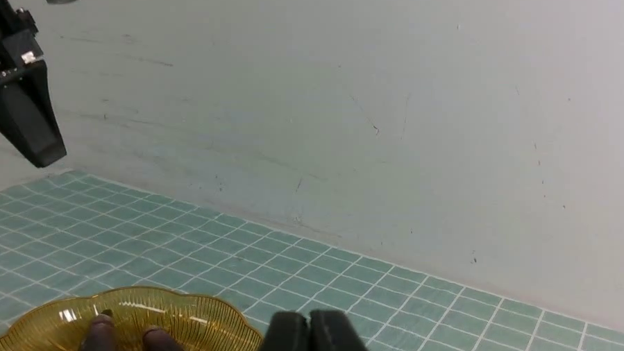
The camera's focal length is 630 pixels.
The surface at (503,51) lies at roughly 72.0 centimeters from the camera.
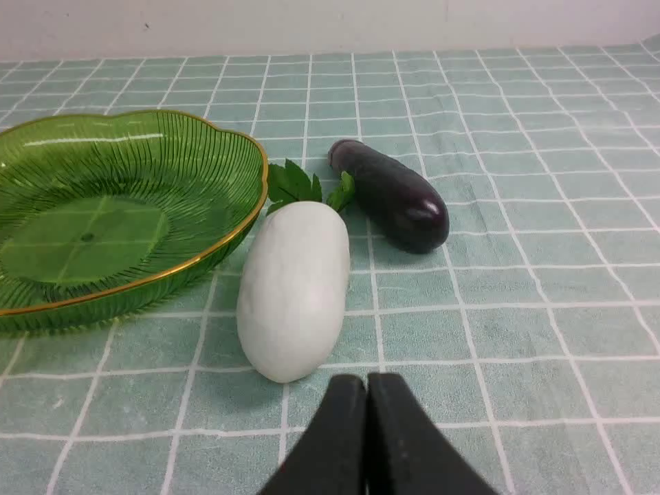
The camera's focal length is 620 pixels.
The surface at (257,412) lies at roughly 29.2 centimeters from the camera.
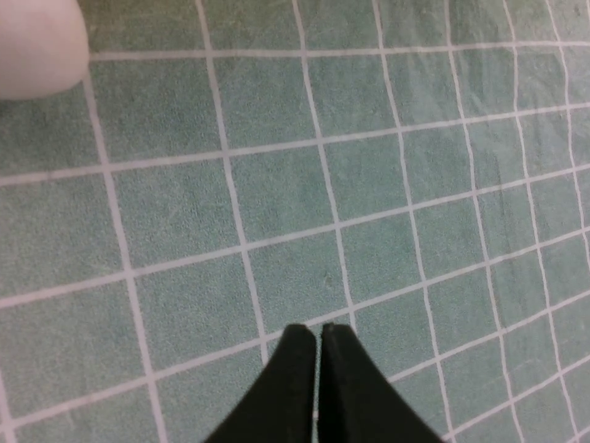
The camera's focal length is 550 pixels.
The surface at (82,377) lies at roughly 19.5 centimeters from the camera.
